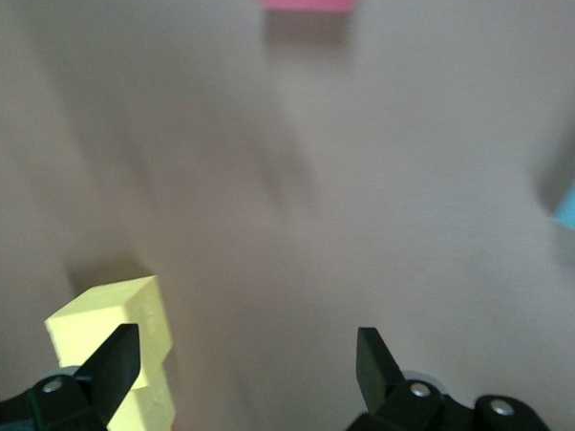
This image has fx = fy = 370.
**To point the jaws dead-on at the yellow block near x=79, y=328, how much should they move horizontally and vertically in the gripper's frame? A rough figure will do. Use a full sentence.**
The in-plane displacement from the gripper axis to the yellow block near x=79, y=328 amounts to 0.12 m to the left and 0.03 m down.

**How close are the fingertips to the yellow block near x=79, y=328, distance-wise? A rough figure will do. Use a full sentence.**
Measured at the fingertips, my distance to the yellow block near x=79, y=328 is 0.15 m.

